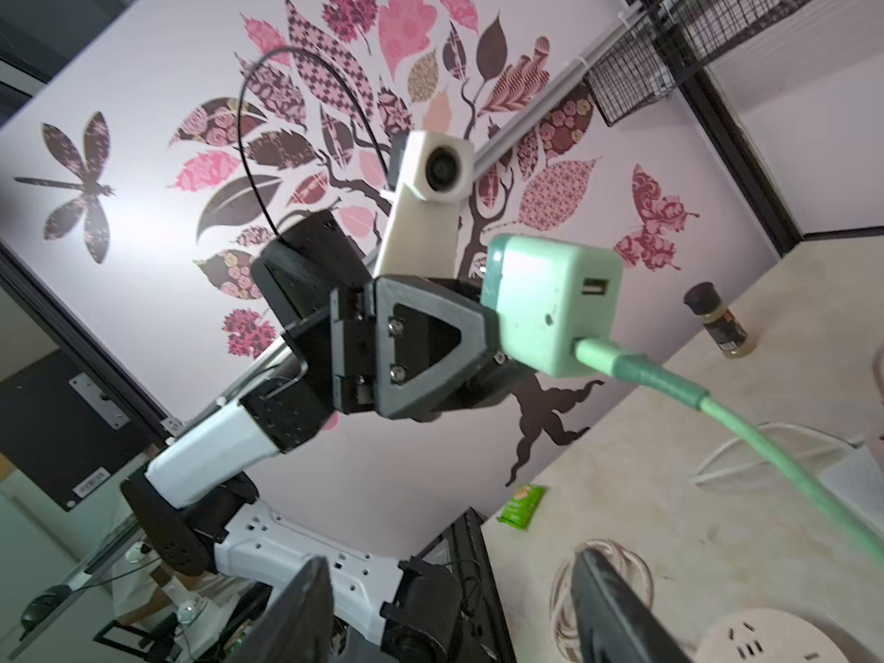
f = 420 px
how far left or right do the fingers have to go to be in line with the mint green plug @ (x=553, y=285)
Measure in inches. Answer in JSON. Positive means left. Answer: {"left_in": -1.2}
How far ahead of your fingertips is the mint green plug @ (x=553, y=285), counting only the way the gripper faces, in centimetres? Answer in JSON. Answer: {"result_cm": 6.3}
